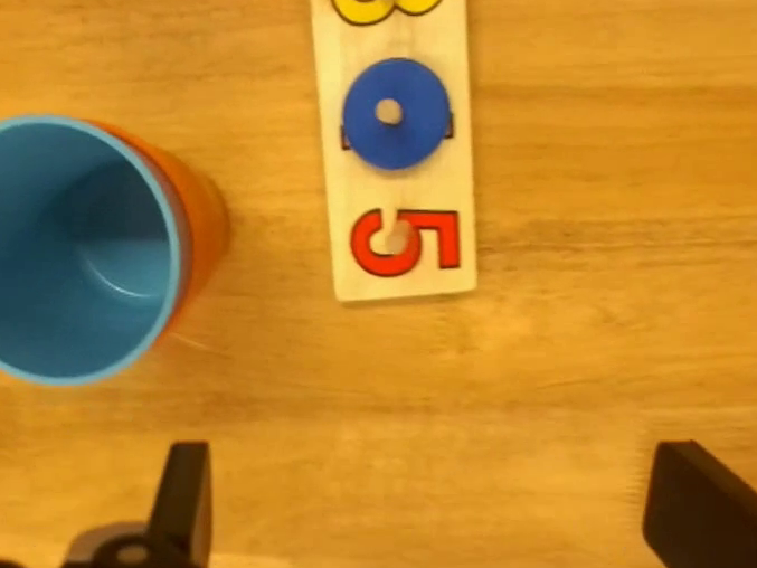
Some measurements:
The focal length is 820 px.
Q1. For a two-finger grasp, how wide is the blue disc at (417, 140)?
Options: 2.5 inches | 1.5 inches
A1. 1.5 inches

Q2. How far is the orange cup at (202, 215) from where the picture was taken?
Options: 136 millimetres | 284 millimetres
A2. 284 millimetres

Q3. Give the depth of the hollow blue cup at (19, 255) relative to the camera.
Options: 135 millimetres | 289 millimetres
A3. 289 millimetres

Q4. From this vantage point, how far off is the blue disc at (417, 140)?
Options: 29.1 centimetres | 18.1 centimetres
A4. 29.1 centimetres

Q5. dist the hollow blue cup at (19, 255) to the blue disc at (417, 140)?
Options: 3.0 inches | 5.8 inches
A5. 5.8 inches

